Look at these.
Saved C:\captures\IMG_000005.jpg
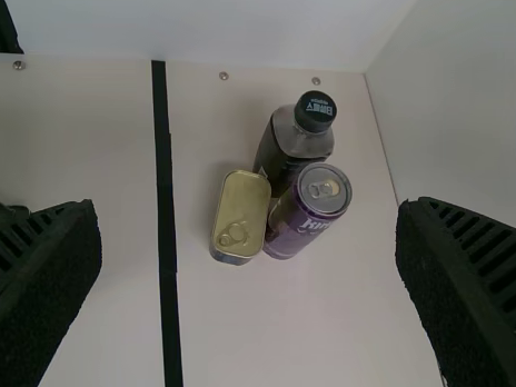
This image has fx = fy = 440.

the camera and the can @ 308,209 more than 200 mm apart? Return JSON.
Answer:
{"result": true}
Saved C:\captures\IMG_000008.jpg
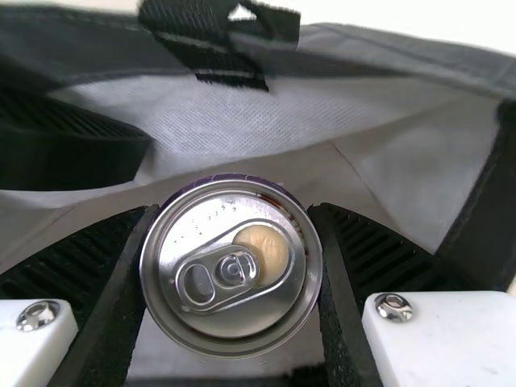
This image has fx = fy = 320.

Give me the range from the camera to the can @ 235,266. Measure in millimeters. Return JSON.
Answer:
{"result_mm": 94}
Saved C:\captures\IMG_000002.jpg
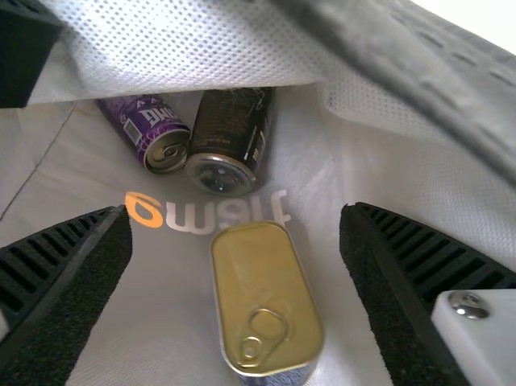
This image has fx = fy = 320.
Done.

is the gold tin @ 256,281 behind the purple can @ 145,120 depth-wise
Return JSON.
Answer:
{"result": false}
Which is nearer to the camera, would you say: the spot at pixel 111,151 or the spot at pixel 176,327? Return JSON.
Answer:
{"result": "spot at pixel 176,327"}
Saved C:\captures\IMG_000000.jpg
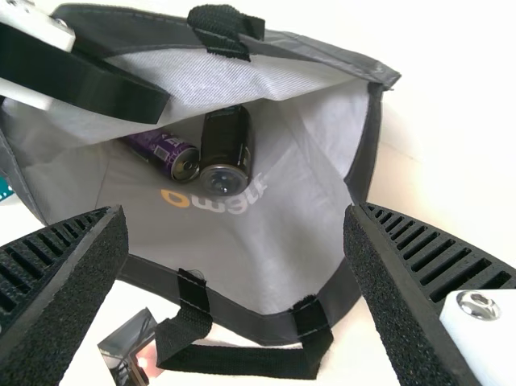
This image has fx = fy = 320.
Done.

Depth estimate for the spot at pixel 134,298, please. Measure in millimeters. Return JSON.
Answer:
{"result_mm": 359}
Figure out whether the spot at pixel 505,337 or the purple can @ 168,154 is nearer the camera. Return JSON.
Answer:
{"result": "spot at pixel 505,337"}
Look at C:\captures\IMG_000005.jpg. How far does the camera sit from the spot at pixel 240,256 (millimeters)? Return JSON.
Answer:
{"result_mm": 472}
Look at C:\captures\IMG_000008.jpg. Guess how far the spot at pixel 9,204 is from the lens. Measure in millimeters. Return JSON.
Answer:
{"result_mm": 155}
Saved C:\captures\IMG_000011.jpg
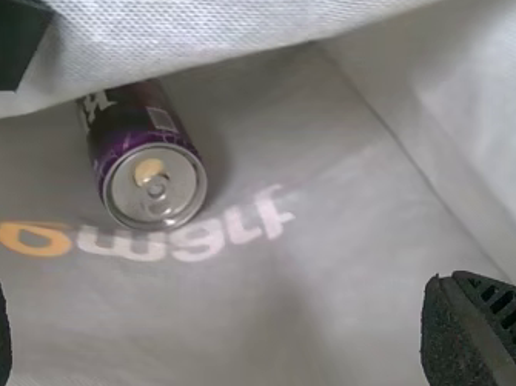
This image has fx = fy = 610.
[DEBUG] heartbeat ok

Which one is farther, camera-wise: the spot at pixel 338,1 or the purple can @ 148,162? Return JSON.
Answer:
{"result": "purple can @ 148,162"}
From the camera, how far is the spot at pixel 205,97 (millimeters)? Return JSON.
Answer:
{"result_mm": 406}
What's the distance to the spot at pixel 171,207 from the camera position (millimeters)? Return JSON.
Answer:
{"result_mm": 326}
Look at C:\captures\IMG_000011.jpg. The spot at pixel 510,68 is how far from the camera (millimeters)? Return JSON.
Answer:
{"result_mm": 146}
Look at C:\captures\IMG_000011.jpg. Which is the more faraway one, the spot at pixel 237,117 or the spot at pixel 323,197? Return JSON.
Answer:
{"result": "spot at pixel 237,117"}
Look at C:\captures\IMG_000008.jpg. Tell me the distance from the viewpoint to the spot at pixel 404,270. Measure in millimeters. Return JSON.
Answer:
{"result_mm": 79}
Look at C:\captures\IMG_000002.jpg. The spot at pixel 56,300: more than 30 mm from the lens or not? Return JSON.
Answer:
{"result": true}
